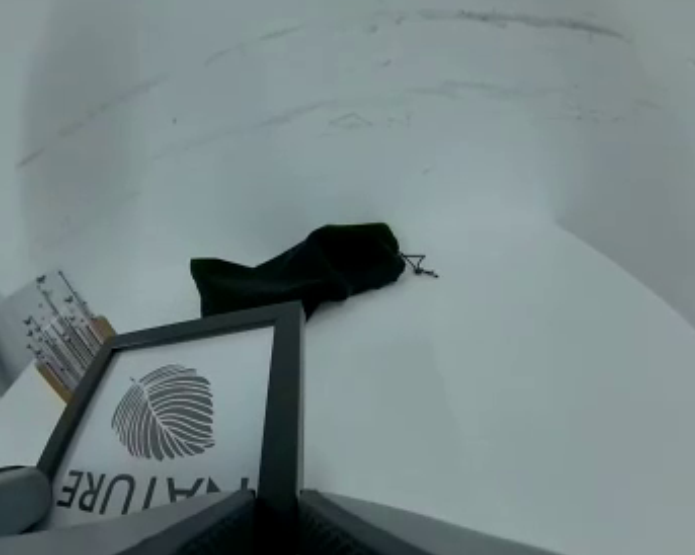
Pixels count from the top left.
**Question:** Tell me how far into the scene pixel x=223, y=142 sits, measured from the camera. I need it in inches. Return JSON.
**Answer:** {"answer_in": 16.4}

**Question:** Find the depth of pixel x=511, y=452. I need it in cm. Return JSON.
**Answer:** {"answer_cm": 17.9}

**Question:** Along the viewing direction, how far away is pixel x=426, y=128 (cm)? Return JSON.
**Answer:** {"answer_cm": 43.7}

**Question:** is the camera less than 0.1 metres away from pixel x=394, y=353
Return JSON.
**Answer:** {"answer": false}

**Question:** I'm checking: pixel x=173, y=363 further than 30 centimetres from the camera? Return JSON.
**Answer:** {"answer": false}

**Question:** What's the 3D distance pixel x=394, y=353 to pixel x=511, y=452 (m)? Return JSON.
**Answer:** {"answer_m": 0.126}

